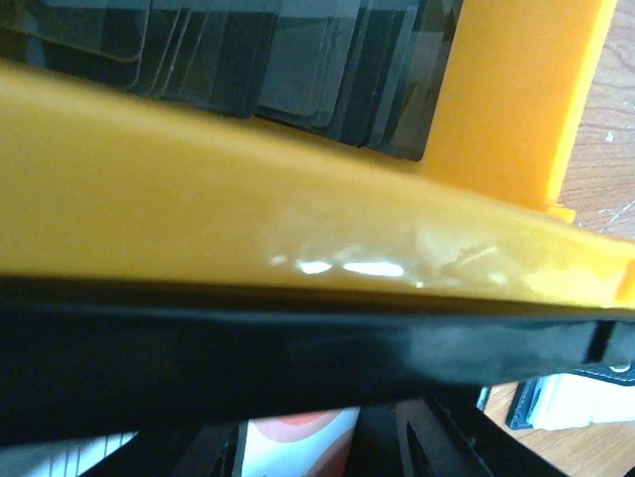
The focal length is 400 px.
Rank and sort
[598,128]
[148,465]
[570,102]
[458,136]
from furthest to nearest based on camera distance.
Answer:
[598,128] > [458,136] > [570,102] > [148,465]

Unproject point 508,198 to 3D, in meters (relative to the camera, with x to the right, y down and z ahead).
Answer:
(0.050, -0.010, 0.103)

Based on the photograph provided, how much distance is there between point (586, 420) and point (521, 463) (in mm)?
266

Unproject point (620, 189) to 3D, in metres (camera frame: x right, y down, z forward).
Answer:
(0.167, -0.027, 0.216)

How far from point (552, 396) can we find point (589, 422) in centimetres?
8.3

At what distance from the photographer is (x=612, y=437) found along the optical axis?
1.002ft

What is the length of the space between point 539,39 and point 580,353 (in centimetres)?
8.2

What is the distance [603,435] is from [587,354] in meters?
0.314

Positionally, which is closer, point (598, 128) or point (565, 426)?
point (598, 128)

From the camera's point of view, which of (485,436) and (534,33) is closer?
(485,436)

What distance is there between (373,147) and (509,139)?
0.125 feet

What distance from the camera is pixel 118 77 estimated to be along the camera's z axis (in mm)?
81

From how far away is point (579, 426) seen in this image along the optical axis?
0.857 feet

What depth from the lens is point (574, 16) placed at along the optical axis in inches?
3.75

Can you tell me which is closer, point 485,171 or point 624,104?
point 485,171

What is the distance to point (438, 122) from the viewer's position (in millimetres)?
125

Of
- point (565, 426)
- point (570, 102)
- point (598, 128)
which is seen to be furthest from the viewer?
point (565, 426)

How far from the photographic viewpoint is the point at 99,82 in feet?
0.262

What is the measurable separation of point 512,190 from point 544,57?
1.39 inches

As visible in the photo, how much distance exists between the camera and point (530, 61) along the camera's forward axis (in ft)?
0.342

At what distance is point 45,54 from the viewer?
0.074 metres

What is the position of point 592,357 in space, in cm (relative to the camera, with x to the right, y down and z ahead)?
(4.5, 2.0, 6.5)

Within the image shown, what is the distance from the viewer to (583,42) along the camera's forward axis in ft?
0.306
